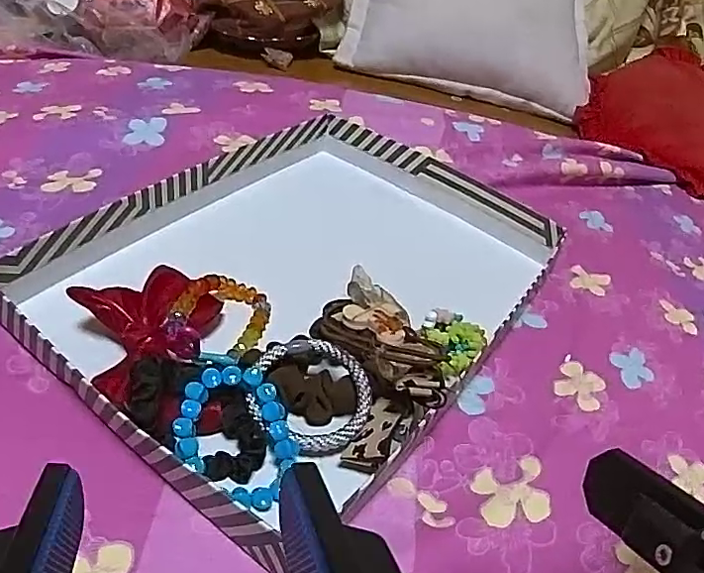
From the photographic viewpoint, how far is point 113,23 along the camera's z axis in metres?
0.744

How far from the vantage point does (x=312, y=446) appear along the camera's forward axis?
0.273 meters

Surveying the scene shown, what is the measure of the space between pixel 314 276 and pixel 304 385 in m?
0.115

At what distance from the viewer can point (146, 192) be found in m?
0.368

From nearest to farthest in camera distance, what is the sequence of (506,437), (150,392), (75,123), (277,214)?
(150,392), (506,437), (277,214), (75,123)

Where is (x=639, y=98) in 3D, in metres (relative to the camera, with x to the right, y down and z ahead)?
(0.438, -0.271, 0.800)

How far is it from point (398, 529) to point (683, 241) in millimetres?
475

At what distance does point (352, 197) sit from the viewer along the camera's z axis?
47.4 cm

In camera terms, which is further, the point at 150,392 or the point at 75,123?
the point at 75,123

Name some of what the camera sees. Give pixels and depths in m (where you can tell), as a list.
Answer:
- red bow (150,312): 0.305 m
- silver woven bangle (343,422)
- striped tray (75,372): 0.251 m
- blue bead bracelet (191,409)
- amber bead bracelet (245,294)

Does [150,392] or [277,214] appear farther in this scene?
[277,214]

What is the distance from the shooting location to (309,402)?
0.946 ft

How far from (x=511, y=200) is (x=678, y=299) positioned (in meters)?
0.179

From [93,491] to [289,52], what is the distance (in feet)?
2.516

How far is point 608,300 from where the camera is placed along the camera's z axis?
17.49 inches

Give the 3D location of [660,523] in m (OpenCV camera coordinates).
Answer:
(0.078, 0.053, 0.125)

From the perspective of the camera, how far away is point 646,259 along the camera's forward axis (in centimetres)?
51.4

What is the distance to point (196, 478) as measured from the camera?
8.71 inches
